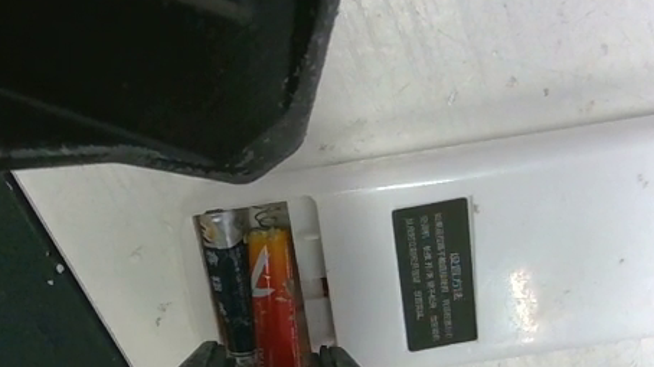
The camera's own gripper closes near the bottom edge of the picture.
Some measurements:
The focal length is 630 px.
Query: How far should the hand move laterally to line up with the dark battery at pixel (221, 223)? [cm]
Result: Left: 1.1 cm
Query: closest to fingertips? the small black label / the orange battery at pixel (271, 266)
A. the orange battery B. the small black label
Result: A.
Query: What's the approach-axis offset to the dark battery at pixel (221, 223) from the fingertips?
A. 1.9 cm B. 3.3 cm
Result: A.
